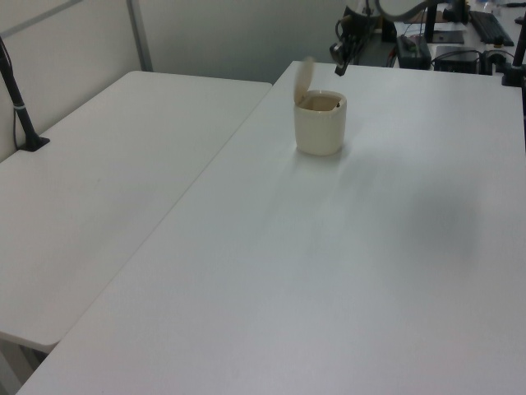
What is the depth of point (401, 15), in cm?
95.7
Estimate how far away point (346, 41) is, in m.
1.149
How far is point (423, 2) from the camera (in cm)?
92.8
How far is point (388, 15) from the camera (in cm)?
97.1
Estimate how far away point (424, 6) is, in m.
0.937
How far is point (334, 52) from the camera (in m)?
1.162
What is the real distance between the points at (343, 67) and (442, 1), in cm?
34.2
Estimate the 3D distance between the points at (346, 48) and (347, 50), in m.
0.011
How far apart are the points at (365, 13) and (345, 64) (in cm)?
15.4
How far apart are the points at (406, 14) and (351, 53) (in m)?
0.242
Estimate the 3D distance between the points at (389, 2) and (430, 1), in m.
0.073
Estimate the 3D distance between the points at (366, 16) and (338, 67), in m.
0.146
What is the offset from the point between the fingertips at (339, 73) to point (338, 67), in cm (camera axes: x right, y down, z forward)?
-0.8, -1.0, -2.6
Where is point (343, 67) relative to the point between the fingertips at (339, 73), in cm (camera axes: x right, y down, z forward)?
0.4, -0.9, -2.8
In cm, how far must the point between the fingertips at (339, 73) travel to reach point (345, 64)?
4.1
